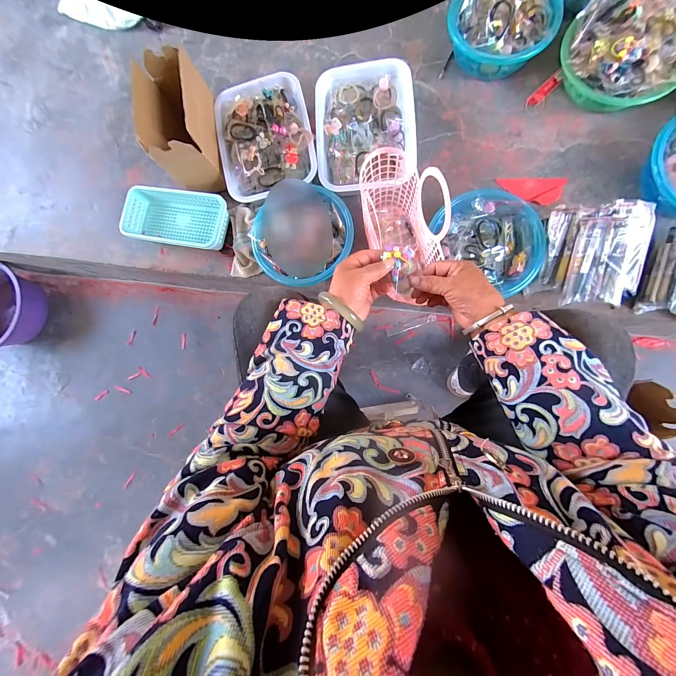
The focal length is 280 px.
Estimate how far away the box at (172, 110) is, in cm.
62.3
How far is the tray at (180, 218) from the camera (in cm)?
70.3
